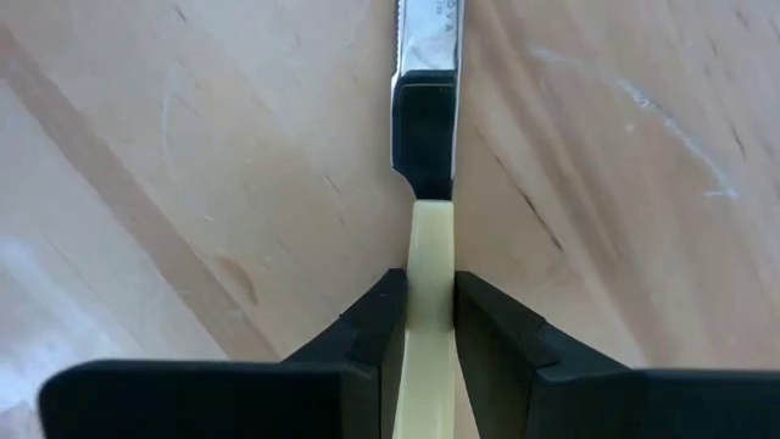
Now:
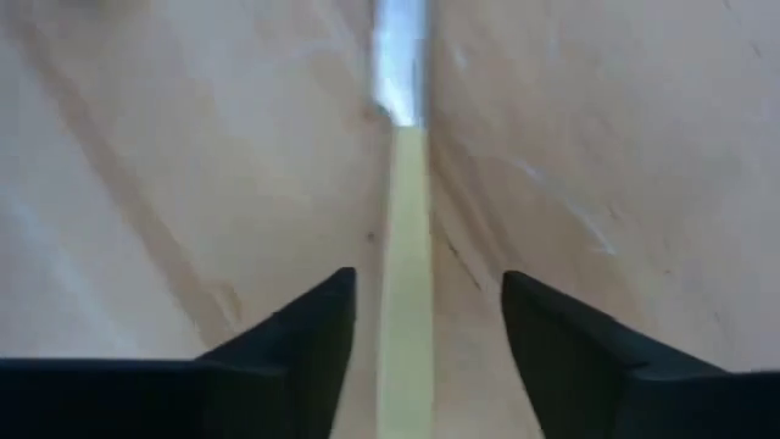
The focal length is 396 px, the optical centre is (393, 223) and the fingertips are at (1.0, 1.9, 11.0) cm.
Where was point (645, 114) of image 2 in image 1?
out of view
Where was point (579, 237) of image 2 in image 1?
[690, 178]
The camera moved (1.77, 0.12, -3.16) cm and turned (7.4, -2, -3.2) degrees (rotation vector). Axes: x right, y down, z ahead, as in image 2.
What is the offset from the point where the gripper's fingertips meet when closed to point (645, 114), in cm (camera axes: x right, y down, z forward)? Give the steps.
In image 1: out of view, so can't triangulate
Depth by eye ~ 11.7 cm
Right of the camera = (x - centre x) * depth / focal length = (645 - 393) * 11.7 / 396 = 7.4 cm
Down from the camera = (y - centre y) * depth / focal length = (114 - 223) * 11.7 / 396 = -3.2 cm
From the fingertips = (right, down, depth) - fingertips = (7.4, -3.2, 11.7) - (1.0, 1.9, 11.0) = (6.4, -5.1, 0.7) cm
Between the fingers? no
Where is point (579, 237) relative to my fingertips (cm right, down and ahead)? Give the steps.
In image 1: (690, 178)
Lens distortion: small
With the camera's turn undone = (690, 178) rotated by (-7.4, 2, 3.2) degrees = (712, 246)
Shift in x = 712 - 579 = 133 px
Pixels from centre = 712 - 393 = 319 px
Depth = (focal length * move right - pixels from centre * move ahead) / shift = (396 * 1.77 - 319 * (-3.16)) / 133 = (700.92 - (-1008.04)) / 133 = 1708.96 / 133 = 12.8 cm
Right of the camera = (x - centre x) * depth / focal length = (579 - 393) * 12.8 / 396 = 6.0 cm
Down from the camera = (y - centre y) * depth / focal length = (237 - 223) * 12.8 / 396 = 0.5 cm
From the fingertips = (right, down, depth) - fingertips = (6.0, 0.5, 12.8) - (1.0, 1.9, 11.0) = (5.0, -1.4, 1.8) cm
Between the fingers? no
